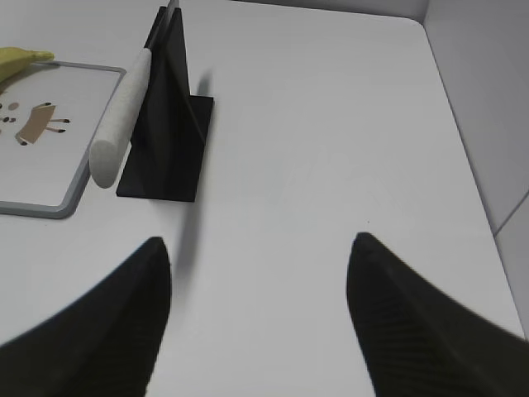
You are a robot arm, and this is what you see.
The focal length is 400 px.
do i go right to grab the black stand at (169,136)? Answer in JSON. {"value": false}
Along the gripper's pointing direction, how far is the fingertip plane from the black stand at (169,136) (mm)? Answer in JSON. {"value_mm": 284}
